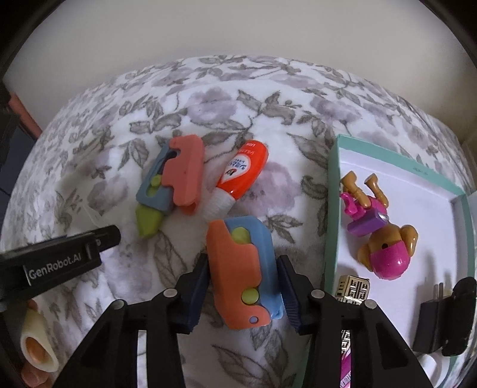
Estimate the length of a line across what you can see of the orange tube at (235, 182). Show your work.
Actual size: about 2.2 cm
Opposite edges: (222, 173), (246, 190)
Size in the image = sqrt((246 - 222)^2 + (190 - 173)^2) = 29 px
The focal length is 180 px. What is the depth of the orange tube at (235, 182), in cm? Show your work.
Depth = focal length * actual size / size in the image = 180 * 2.2 / 29 = 13.7 cm
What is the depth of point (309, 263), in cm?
12.5
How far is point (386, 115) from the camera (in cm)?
18.2
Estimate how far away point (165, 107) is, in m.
0.202
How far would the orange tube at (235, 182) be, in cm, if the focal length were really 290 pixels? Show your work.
Depth = focal length * actual size / size in the image = 290 * 2.2 / 29 = 22.0 cm
